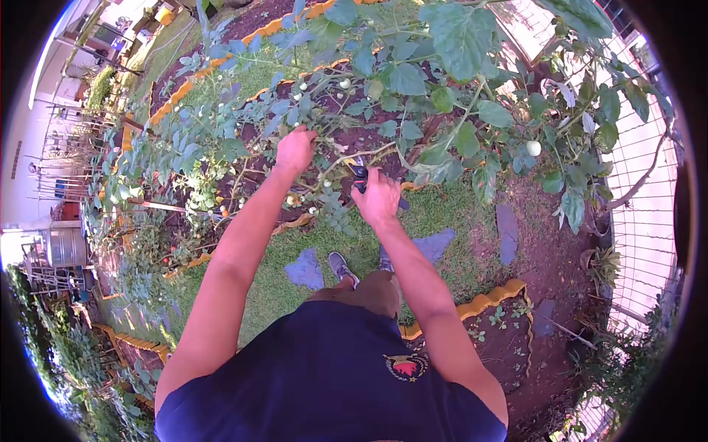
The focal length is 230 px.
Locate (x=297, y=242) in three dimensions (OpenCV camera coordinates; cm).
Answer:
(-32.7, 17.1, 149.9)

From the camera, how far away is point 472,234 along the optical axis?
4.393 ft

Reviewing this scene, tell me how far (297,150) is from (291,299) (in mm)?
1286

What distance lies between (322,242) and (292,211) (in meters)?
0.291

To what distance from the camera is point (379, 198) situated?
48.6 centimetres

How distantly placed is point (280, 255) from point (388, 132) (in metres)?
1.305

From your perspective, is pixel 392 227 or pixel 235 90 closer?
pixel 392 227

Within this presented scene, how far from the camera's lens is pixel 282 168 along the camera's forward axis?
45.1 cm

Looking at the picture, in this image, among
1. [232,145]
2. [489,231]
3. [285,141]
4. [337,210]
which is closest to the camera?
[285,141]

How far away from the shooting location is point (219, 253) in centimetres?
31.6

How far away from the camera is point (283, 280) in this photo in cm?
150.7

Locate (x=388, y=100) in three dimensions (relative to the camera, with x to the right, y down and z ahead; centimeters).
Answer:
(7.7, -21.3, 37.2)

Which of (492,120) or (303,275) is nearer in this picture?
(492,120)

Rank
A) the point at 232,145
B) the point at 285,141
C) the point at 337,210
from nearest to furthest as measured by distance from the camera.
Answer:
1. the point at 285,141
2. the point at 232,145
3. the point at 337,210

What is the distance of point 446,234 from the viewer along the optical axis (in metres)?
1.367

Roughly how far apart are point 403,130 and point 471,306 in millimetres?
1325

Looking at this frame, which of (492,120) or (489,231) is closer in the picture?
(492,120)

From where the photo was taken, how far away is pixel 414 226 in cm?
138.6

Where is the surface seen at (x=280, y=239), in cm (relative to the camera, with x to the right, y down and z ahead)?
(-44.9, 15.8, 151.5)

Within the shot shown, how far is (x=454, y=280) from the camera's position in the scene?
135.9 cm

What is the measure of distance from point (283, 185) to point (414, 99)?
290 mm

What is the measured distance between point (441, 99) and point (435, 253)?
130.4cm

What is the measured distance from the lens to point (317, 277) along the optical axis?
1469 millimetres
